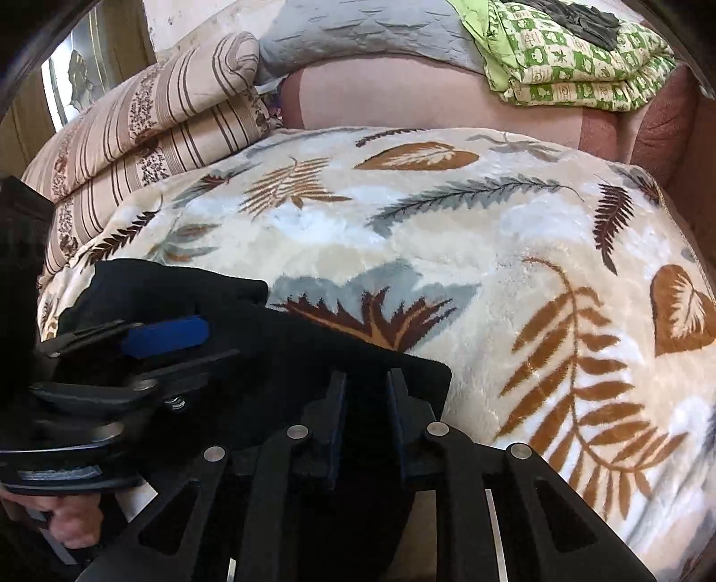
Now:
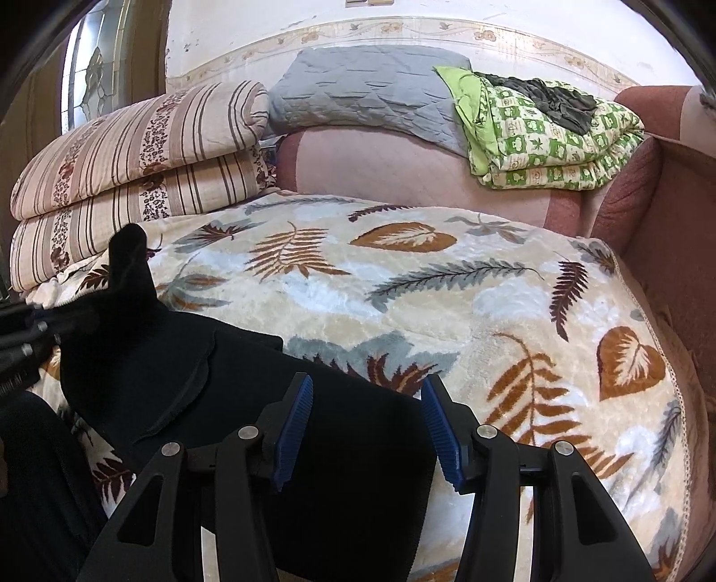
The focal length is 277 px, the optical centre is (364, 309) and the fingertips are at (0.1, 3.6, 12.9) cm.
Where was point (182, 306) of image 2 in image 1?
[174, 261]
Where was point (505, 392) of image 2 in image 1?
[537, 340]
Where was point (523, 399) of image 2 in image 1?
[562, 350]
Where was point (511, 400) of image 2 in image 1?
[546, 351]
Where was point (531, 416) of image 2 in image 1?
[572, 375]
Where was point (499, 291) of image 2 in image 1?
[530, 209]
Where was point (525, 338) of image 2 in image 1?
[564, 266]
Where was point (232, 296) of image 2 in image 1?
[222, 240]
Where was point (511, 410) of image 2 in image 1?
[545, 366]
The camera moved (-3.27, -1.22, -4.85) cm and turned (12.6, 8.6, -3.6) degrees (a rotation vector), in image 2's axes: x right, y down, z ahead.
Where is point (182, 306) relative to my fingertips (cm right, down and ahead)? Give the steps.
Match in image 1: (174, 261)
Lens distortion: too large to triangulate
Estimated depth: about 27.0 cm
Right of the camera: about -21.1 cm
Down from the camera: about -0.3 cm
From the fingertips = (right, down, depth) - fingertips = (-21.1, -0.3, 27.0) - (0.1, 3.6, 12.9) = (-21.2, -3.9, 14.1) cm
Between the fingers? no
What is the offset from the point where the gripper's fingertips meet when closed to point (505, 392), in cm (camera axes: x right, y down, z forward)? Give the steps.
Match in image 1: (537, 340)
Lens distortion: noticeable, but triangulation still works here
Corrected for the turn = (537, 340) rotated by (-12.6, -8.6, 3.6) degrees = (487, 409)
Parallax in x = 487 - 505 = -18 px
Pixels from centre = 487 - 364 = 123 px
Depth = (focal length * move right - pixels from centre * move ahead) / parallax = (277 * (-3.27) - 123 * (-4.85)) / (-18) = (-905.79 - (-596.55)) / (-18) = -309.24 / (-18) = 17.2 cm
Right of the camera: about 10.0 cm
Down from the camera: about 5.9 cm
From the fingertips = (right, down, depth) - fingertips = (10.0, 5.9, 17.2) - (0.1, 3.6, 12.9) = (9.9, 2.3, 4.3) cm
Between the fingers? no
